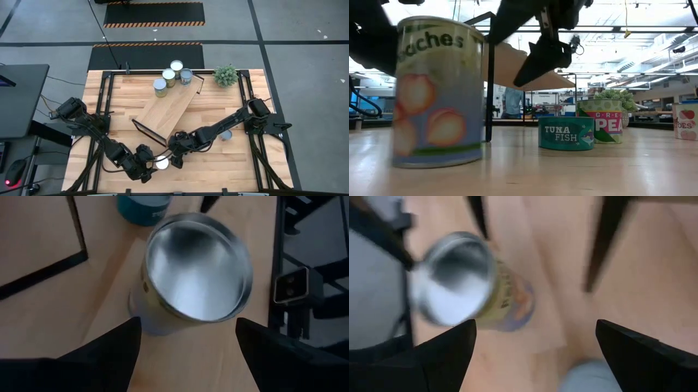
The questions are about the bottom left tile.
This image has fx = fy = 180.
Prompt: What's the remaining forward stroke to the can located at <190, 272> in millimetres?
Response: 10

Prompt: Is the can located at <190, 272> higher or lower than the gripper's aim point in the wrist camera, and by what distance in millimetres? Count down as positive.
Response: -32

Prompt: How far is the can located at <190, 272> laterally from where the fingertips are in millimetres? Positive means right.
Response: -1

